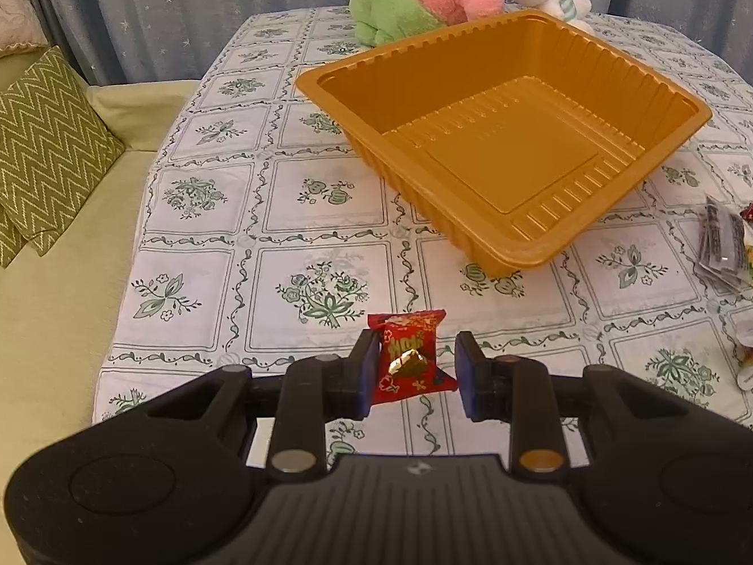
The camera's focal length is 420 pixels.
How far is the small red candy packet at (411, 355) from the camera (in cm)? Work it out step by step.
Actual size ≈ 3.0 cm
Endpoints: (409, 313), (414, 395)
Size in pixels = sqrt((414 - 409)^2 + (395 - 313)^2) = 82 px
Distance = focal length * actual size / size in pixels = 420 * 3.0 / 82 = 15.4 cm
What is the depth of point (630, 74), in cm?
32.8
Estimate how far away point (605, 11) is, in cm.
64.8
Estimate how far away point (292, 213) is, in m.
0.280
